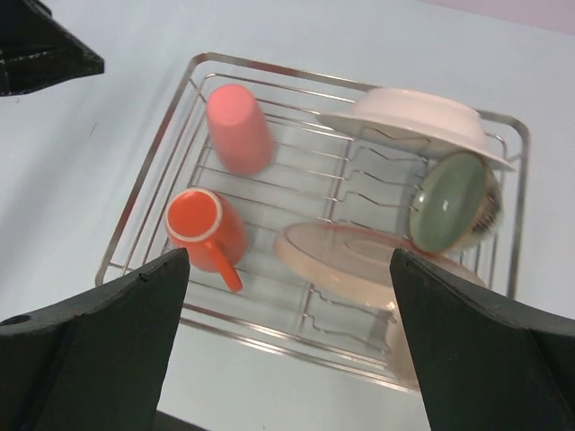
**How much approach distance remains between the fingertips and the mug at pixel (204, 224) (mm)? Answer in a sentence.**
Projected onto the approach axis, the distance from the fingertips to the mug at pixel (204, 224) comes to 131 millimetres.

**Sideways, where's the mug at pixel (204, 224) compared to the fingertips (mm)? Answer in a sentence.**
Centering the tool tip on the mug at pixel (204, 224) calls for a sideways translation of 84 millimetres left.

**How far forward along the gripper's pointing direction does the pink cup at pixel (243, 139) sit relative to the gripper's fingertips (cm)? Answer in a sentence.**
Ignoring sideways offset, the pink cup at pixel (243, 139) is ahead of the fingertips along the gripper's pointing direction by 23.7 centimetres.

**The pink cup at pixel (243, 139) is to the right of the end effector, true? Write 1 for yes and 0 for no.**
0

